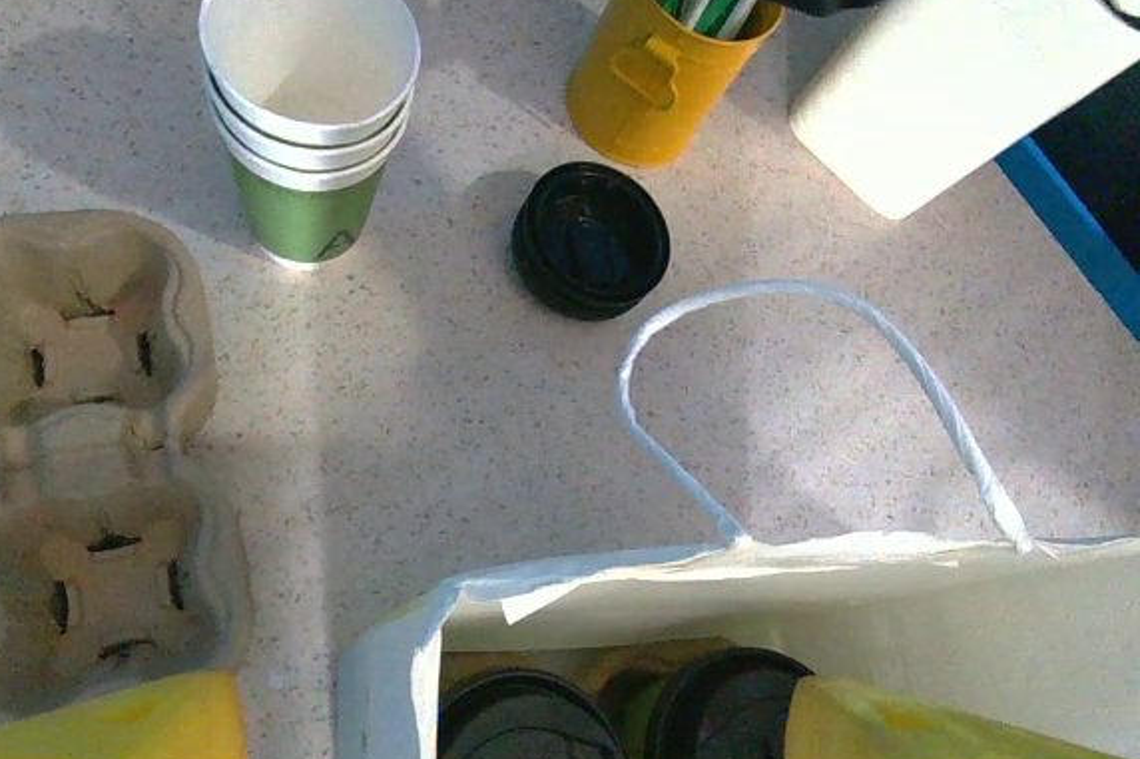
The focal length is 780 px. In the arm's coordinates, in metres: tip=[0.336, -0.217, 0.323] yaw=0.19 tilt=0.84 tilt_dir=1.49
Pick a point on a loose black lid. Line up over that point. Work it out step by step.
Loose black lid: pixel (590, 240)
Going straight down, the gripper lands at: (433, 712)
Gap right in the picture ≈ 0.127 m
Gap up in the picture ≈ 0.262 m
Picture right, in the arm's axes = (cos(yaw), sin(yaw)) = (cos(0.19), sin(0.19)) = (0.982, 0.189)
Picture up, in the arm's axes = (-sin(yaw), cos(yaw)) = (-0.189, 0.982)
Move = gap right × picture right + gap up × picture up = 0.127 × (0.982, 0.189) + 0.262 × (-0.189, 0.982) = (0.075, 0.281) m
Target = tip + move = (0.336, -0.217) + (0.075, 0.281) = (0.411, 0.064) m
Distance to move = √(0.075² + 0.281²) = 0.291 m
Lined up to begin with (within 0.02 m)? 0.291 ≥ 0.02, so no
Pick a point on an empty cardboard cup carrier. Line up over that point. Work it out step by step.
Empty cardboard cup carrier: pixel (74, 465)
Going straight down, the gripper lands at: (433, 712)
Gap right in the picture ≈ -0.113 m
Gap up in the picture ≈ 0.089 m
Picture right, in the arm's axes = (cos(yaw), sin(yaw)) = (cos(0.19), sin(0.19)) = (0.982, 0.189)
Picture up, in the arm's axes = (-sin(yaw), cos(yaw)) = (-0.189, 0.982)
Move = gap right × picture right + gap up × picture up = -0.113 × (0.982, 0.189) + 0.089 × (-0.189, 0.982) = (-0.128, 0.066) m
Target = tip + move = (0.336, -0.217) + (-0.128, 0.066) = (0.208, -0.151) m
Distance to move = √((-0.128)² + 0.066²) = 0.144 m
Lined up to begin with (within 0.02 m)? 0.144 ≥ 0.02, so no
